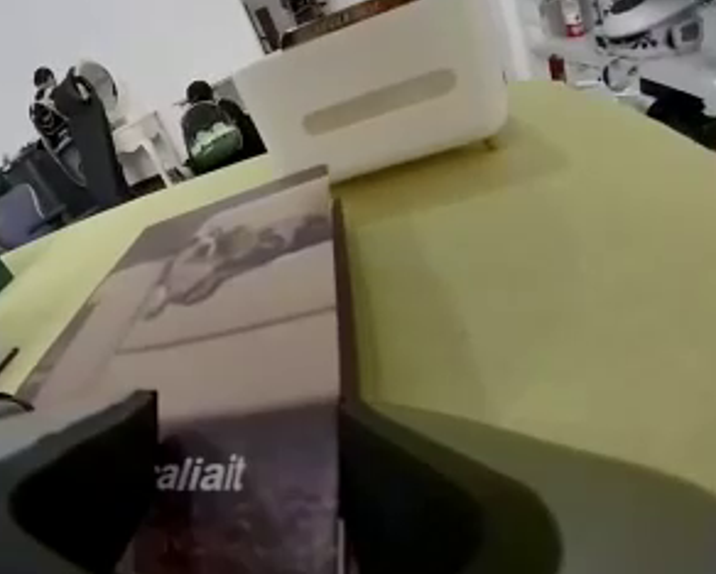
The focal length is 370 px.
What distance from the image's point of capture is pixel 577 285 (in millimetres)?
177

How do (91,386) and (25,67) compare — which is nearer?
(91,386)

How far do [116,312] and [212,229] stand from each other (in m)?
0.06

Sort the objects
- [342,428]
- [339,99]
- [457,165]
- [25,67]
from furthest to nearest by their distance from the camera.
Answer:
[25,67], [457,165], [339,99], [342,428]

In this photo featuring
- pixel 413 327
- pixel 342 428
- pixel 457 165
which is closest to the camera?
pixel 342 428

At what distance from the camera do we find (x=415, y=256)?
0.746 ft

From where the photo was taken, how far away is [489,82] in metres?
0.25

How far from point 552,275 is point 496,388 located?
0.07 metres

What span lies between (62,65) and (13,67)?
26.64 inches

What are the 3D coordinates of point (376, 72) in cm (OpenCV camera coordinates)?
(2.0, -14.9, 24.0)

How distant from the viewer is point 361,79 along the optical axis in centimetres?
24.3

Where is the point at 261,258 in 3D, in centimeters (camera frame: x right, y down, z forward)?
(-3.7, -1.1, 14.1)

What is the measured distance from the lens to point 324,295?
0.12 m

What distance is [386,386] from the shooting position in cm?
16.6

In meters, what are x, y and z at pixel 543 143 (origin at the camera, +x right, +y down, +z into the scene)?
(0.153, -0.107, 0.285)

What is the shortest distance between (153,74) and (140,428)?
11.965 ft

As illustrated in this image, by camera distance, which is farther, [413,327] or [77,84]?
[77,84]

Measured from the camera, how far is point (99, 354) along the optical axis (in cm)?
12.2

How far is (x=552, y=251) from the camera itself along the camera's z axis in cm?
19.8

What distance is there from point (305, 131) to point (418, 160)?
0.11 meters

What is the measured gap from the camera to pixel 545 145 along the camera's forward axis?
0.923ft

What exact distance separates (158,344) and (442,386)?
0.374 ft

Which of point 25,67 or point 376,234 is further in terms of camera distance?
point 25,67
